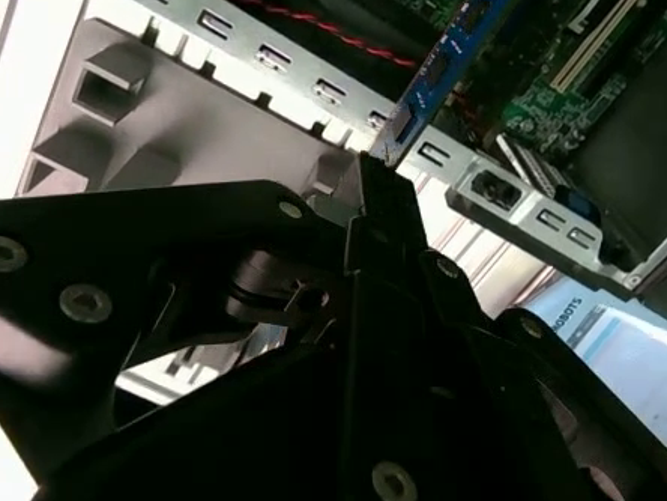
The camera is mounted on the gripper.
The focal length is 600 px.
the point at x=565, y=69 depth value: 33.7 centimetres
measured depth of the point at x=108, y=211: 9.1 centimetres
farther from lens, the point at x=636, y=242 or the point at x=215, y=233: The point at x=636, y=242
